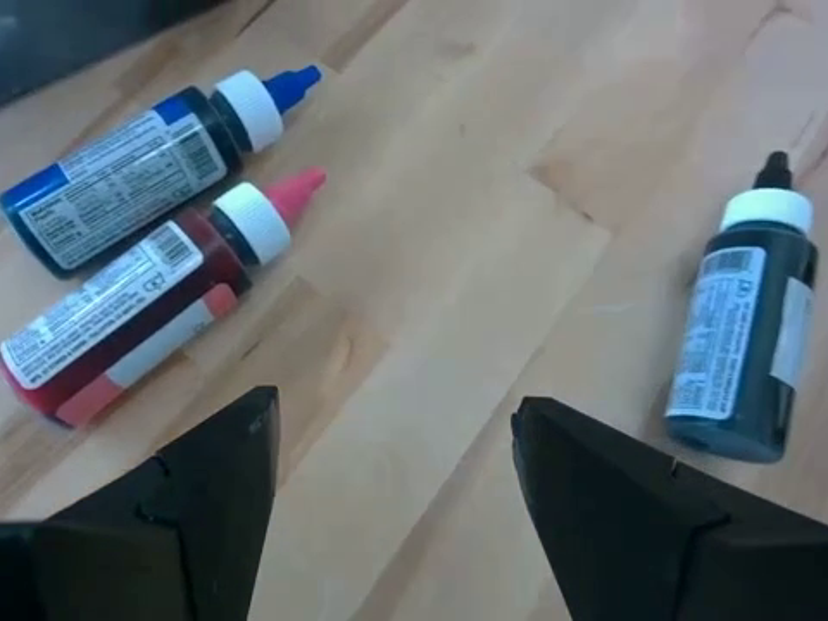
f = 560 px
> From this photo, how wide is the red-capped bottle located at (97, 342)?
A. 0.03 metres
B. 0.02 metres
A.
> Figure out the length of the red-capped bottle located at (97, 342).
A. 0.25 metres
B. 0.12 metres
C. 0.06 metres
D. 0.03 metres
B.
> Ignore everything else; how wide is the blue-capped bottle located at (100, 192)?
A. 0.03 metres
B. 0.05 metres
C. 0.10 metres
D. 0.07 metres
A.
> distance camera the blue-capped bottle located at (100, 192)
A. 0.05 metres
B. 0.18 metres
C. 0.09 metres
B.
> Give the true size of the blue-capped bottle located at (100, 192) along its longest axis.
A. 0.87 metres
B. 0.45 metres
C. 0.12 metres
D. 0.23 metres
C.
